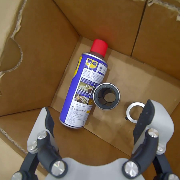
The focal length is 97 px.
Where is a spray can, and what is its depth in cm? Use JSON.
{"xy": [84, 88], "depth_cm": 19.1}
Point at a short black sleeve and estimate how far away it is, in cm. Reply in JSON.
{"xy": [107, 97], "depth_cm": 24.8}
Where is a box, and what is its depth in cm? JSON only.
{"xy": [33, 50], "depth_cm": 16.1}
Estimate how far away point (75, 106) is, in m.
0.200
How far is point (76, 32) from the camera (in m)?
0.227
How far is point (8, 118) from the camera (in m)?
0.168
